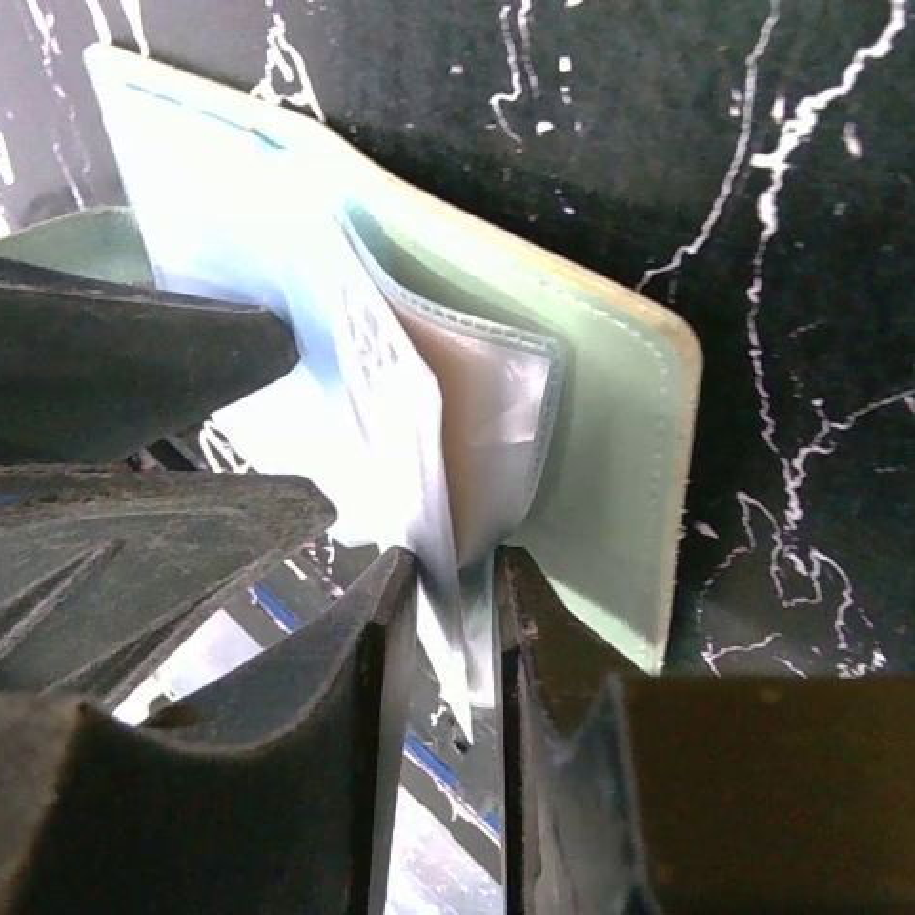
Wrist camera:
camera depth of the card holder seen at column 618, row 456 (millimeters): 130
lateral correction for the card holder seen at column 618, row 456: right
